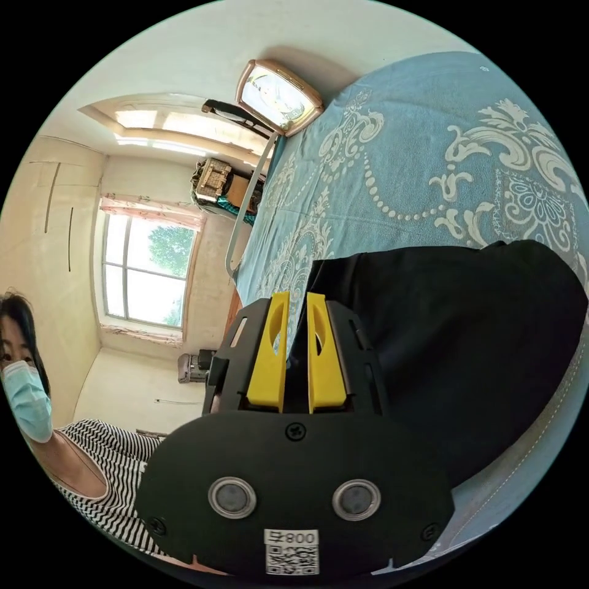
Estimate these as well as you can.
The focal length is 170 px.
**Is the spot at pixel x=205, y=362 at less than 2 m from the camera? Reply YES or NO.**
NO.

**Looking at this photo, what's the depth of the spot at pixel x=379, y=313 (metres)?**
The spot at pixel x=379, y=313 appears at a camera distance of 0.185 m.

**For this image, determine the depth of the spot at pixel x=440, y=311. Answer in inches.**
The estimated depth of the spot at pixel x=440, y=311 from the camera is 5.1 in.

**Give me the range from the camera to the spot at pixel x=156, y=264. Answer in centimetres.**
The depth of the spot at pixel x=156, y=264 is 252.0 cm.

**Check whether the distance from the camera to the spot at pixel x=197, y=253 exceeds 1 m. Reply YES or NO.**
YES.

